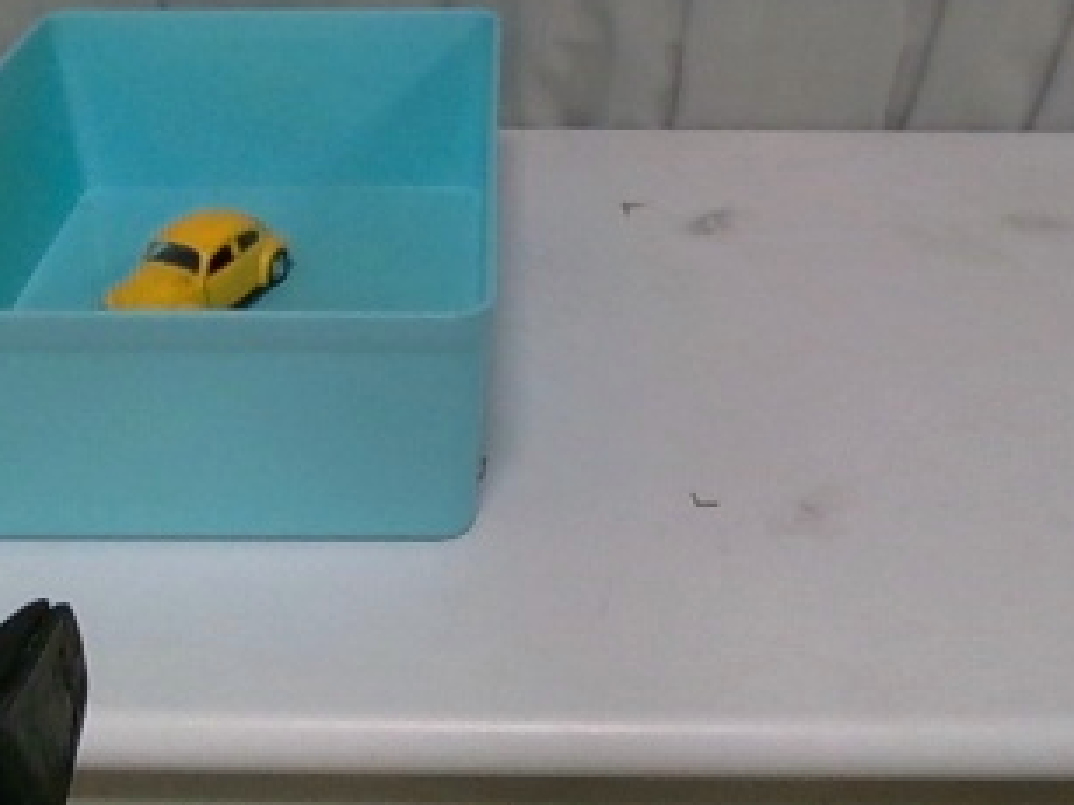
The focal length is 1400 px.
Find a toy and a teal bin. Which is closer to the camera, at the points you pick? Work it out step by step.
Toy: pixel (211, 260), depth: about 62.1 cm
Teal bin: pixel (71, 183), depth: about 73.5 cm
Comparison: 62.1 < 73.5
Closer: toy
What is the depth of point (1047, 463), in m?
0.548
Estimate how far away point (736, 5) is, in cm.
73.5
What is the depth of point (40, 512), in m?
0.504
